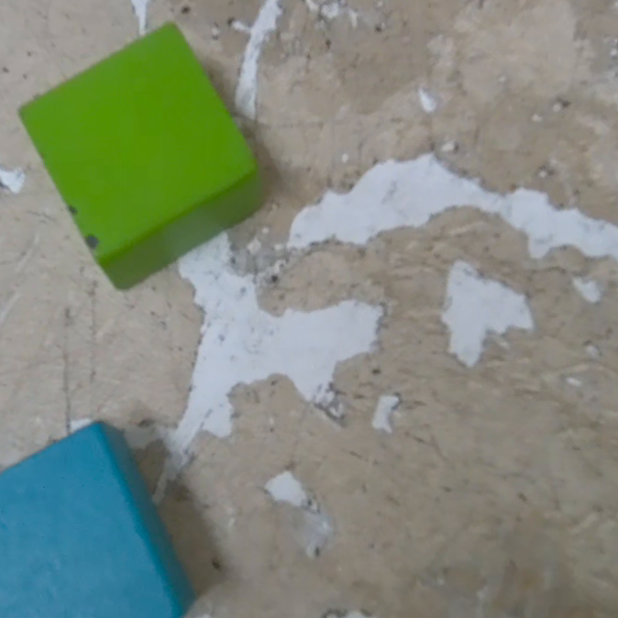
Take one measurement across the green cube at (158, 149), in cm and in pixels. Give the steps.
Real size: about 3.0 cm
Opposite edges: (65, 203), (228, 109)
Size in pixels = sqrt((228 - 65)^2 + (203 - 109)^2) = 188 px
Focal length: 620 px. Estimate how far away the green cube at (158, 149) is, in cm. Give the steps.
Depth = focal length * real size / size in pixels = 620 * 3.0 / 188 = 9.9 cm
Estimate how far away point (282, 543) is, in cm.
10.4
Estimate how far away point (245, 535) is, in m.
0.105
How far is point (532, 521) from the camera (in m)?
0.103
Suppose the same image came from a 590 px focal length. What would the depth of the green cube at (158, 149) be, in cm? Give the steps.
Depth = focal length * real size / size in pixels = 590 * 3.0 / 188 = 9.4 cm
